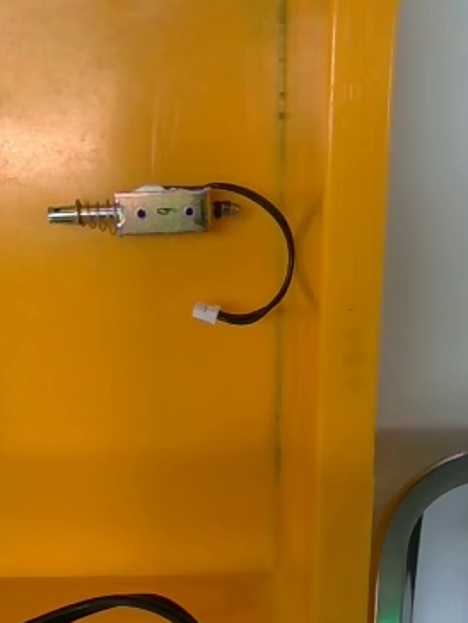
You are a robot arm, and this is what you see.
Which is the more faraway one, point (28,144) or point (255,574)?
point (255,574)
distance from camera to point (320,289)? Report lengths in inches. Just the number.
6.9
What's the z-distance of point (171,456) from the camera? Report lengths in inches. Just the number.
9.9
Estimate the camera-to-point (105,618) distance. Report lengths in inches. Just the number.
9.5
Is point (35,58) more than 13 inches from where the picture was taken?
Nope
